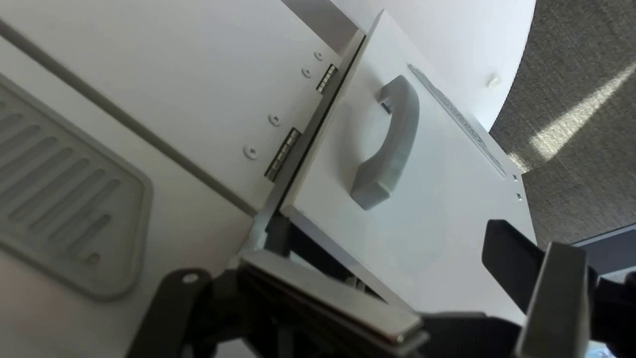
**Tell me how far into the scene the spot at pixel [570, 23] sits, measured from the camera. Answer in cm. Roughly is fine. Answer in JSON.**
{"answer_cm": 100}

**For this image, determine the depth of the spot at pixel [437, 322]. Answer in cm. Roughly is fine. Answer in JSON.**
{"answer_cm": 10}

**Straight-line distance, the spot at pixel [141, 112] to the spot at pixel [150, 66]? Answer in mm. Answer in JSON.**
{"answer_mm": 28}

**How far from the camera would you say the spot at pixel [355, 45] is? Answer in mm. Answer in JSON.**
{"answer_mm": 354}

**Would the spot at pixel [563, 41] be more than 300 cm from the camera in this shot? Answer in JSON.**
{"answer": false}

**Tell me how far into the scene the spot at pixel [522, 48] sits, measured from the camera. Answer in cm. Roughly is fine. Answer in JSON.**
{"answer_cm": 42}

